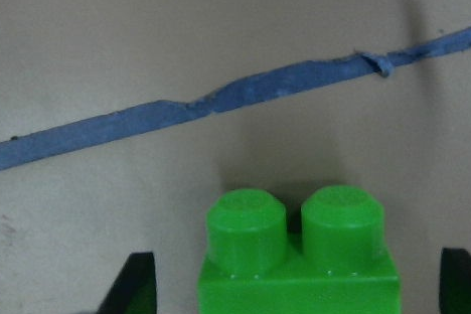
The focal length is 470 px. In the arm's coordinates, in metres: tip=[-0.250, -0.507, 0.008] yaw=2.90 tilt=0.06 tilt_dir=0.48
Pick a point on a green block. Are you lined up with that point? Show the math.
Green block: at (326, 279)
Spot straight below the gripper: (295, 261)
Offset right in the picture ≈ 0.008 m
Offset up in the picture ≈ 0.003 m
Picture right, in the arm's axes = (cos(yaw), sin(yaw)) = (cos(2.90), sin(2.90)) = (-0.971, 0.239)
Picture up, in the arm's axes = (-sin(yaw), cos(yaw)) = (-0.239, -0.971)
Move = offset right × picture right + offset up × picture up = 0.008 × (-0.971, 0.239) + 0.003 × (-0.239, -0.971) = (-0.008, -0.001) m
Goal = tip + move = (-0.250, -0.507) + (-0.008, -0.001) = (-0.258, -0.508) m
Distance to move = √((-0.008)² + (-0.001)²) = 0.008 m
Lined up (within 0.02 m)? 0.008 < 0.02, so yes
